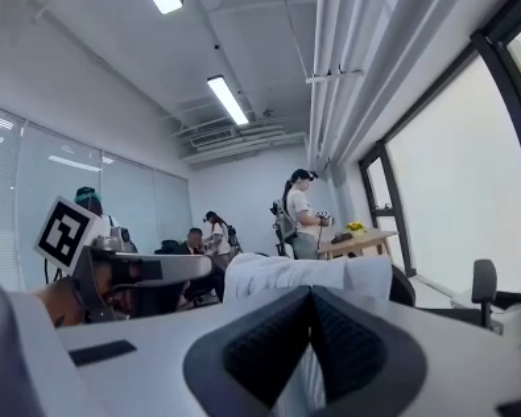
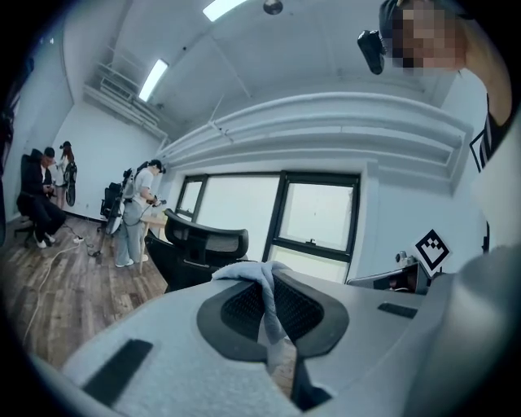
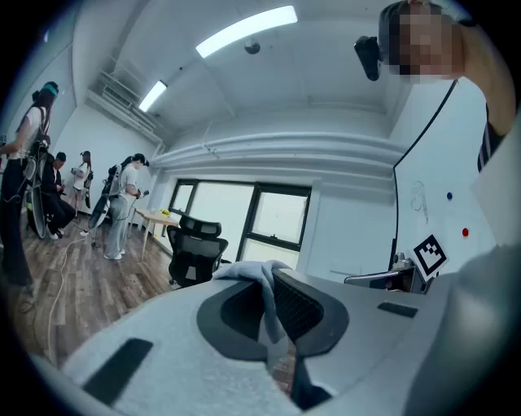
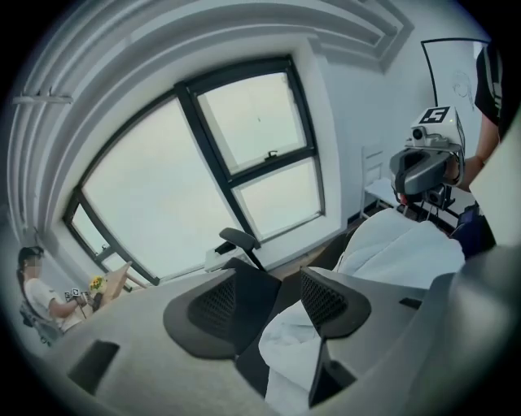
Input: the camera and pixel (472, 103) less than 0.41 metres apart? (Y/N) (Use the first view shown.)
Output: N.
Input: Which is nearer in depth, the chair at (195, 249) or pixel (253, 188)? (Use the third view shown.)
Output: Closer: the chair at (195, 249)
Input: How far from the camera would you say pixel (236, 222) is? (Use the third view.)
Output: I'd estimate 2.11 metres.
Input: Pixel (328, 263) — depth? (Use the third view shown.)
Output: Around 1.20 metres.
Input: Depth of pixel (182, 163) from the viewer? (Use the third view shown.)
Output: About 2.45 metres from the camera.
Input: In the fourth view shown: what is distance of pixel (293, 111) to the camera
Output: About 0.91 metres.
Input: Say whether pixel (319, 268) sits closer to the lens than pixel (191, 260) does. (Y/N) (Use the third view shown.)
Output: N.
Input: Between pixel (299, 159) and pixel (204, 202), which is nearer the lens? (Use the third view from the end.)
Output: Should be pixel (299, 159).
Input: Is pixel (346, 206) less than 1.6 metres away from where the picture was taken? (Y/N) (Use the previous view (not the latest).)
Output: Y.
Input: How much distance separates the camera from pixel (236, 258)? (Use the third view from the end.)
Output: Its depth is about 0.46 metres.
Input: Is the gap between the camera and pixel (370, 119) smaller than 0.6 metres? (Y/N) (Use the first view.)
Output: N.
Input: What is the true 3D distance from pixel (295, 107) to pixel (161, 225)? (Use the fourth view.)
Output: The distance is about 1.72 metres.
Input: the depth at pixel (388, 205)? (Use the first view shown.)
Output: 2.19 metres, roughly.
